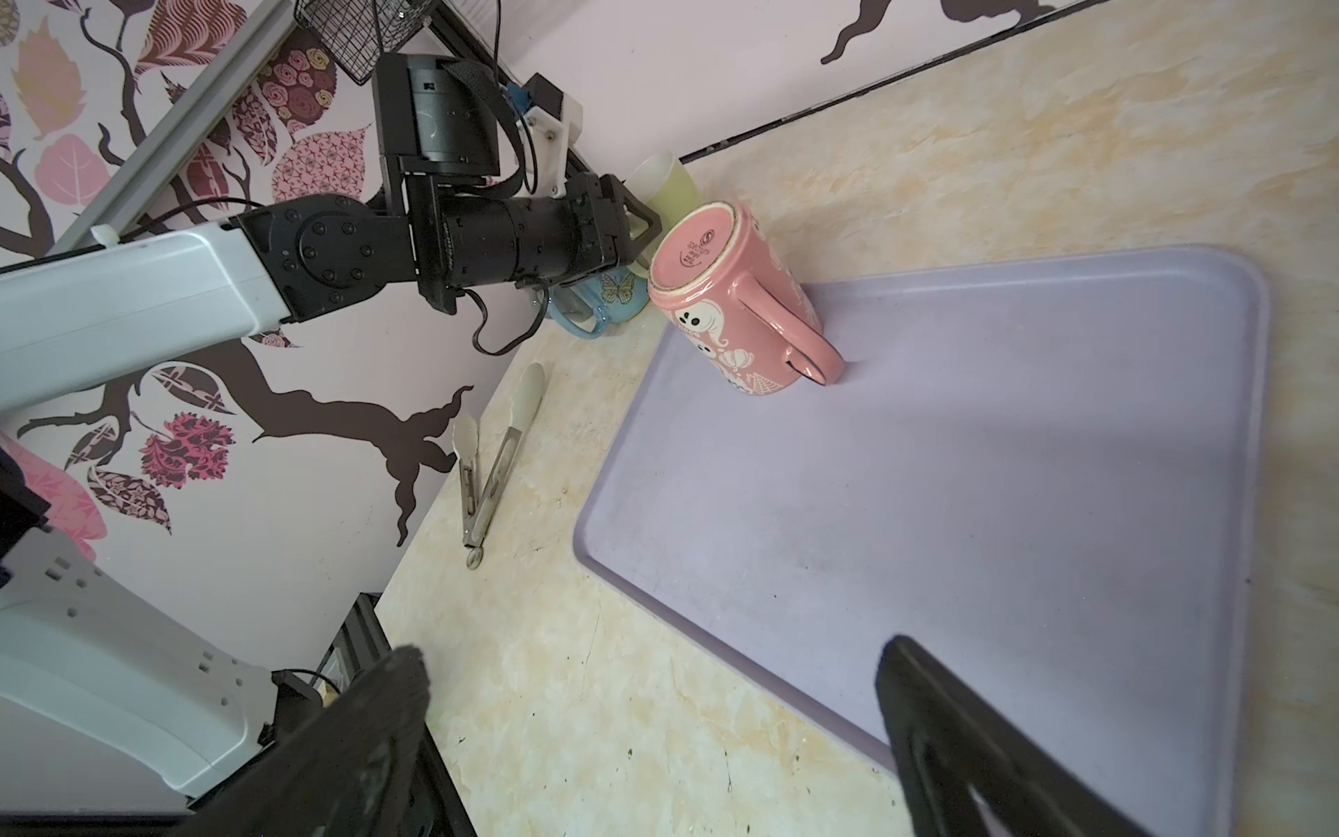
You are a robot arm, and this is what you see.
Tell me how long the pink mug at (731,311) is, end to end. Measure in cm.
14.3 cm

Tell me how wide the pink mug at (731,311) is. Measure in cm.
8.0 cm

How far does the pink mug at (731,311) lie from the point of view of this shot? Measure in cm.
31.1 cm

